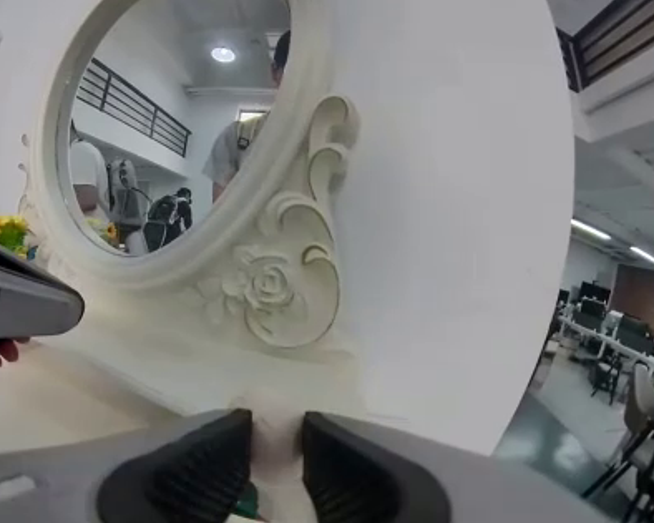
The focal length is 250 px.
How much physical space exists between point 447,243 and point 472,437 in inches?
12.91

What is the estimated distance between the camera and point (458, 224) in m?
0.31

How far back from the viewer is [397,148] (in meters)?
0.30

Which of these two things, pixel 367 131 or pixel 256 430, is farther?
pixel 367 131

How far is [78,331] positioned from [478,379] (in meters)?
0.58

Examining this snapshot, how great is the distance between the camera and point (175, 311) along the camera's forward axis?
298 millimetres

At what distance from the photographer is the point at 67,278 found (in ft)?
0.97

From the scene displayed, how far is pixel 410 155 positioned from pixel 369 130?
0.192ft

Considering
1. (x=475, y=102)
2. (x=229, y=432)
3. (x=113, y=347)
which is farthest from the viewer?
(x=475, y=102)

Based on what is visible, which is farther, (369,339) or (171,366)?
(369,339)

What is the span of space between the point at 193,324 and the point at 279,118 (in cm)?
28.3

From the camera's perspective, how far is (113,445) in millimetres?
44

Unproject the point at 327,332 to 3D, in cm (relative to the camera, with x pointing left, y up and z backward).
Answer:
(-0.2, -8.5, -29.3)

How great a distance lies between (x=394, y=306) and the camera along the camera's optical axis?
1.034ft

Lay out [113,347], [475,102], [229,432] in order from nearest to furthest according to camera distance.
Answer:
[229,432], [113,347], [475,102]

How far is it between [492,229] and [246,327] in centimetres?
34.8

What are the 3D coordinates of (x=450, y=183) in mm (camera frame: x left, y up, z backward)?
(-158, 100, -309)

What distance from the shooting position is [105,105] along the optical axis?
2.89 m

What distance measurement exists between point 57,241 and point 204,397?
38.6 cm

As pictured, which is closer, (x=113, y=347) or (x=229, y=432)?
(x=229, y=432)

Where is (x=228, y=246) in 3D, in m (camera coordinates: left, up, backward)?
(0.117, 0.020, -0.284)

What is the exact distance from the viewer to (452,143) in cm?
30.6

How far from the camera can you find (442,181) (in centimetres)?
30.8
